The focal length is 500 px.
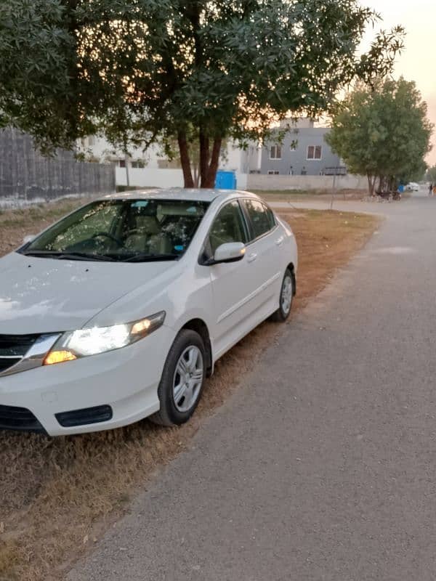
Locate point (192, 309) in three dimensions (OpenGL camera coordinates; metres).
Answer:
(-0.18, -0.14, -3.50)

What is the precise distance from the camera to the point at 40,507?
2.73 m

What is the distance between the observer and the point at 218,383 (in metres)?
4.34

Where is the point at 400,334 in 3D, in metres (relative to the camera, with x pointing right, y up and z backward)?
(2.07, -0.50, -5.67)

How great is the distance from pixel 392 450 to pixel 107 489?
1.86m

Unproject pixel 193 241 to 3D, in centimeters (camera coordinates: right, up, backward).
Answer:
(-19, 39, -398)

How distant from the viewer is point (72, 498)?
2797 mm

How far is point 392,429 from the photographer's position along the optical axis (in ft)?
11.9

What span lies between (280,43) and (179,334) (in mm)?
3768

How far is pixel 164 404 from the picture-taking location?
330 cm

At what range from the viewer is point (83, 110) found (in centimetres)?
741

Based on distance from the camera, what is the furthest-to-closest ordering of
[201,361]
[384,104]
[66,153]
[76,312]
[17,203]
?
1. [384,104]
2. [66,153]
3. [17,203]
4. [201,361]
5. [76,312]

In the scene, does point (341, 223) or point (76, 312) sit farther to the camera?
point (341, 223)

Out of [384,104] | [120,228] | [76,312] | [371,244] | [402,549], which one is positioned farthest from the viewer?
[384,104]

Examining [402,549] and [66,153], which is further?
[66,153]

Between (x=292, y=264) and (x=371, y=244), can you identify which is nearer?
(x=292, y=264)

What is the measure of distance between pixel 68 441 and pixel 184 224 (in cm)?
195

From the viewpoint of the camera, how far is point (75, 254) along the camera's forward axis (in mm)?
4012

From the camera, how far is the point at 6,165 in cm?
1638

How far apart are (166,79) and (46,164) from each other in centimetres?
1363

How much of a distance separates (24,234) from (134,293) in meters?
10.6

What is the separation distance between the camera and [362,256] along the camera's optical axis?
37.1 ft

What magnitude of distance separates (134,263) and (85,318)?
36.2 inches
